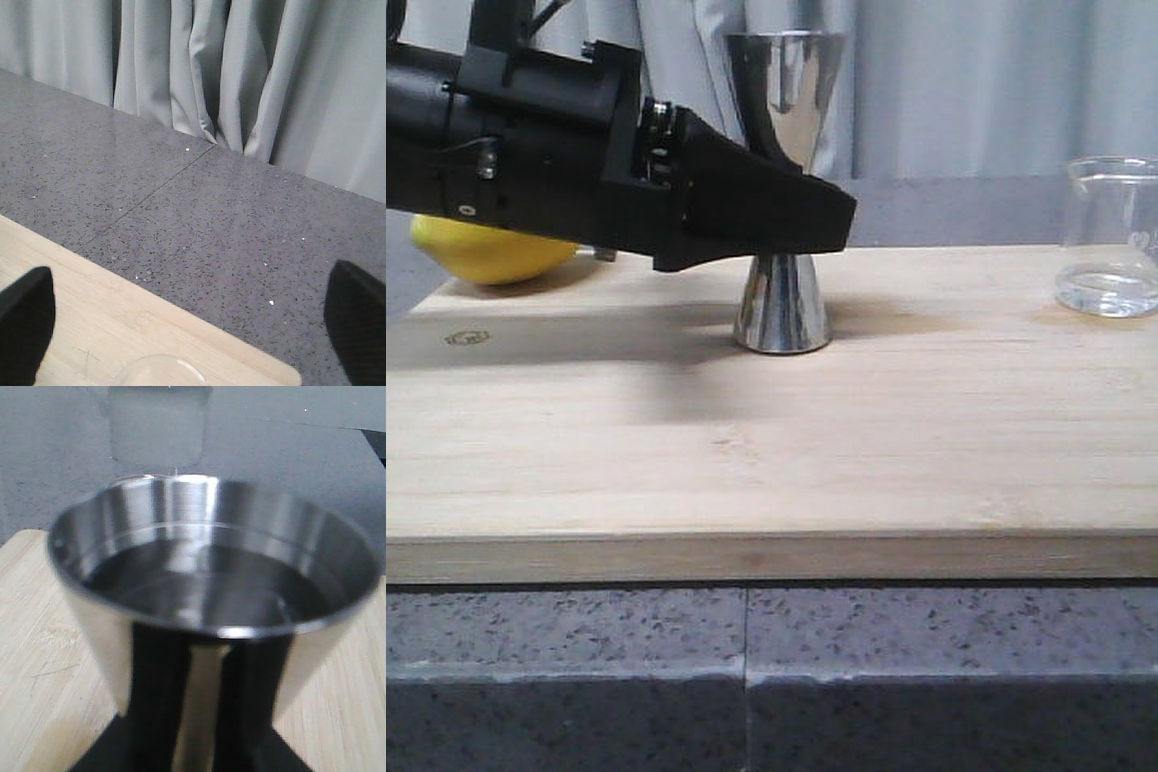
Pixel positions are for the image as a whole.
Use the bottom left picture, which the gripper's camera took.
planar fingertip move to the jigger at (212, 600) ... 4 millimeters to the right / 40 millimeters up
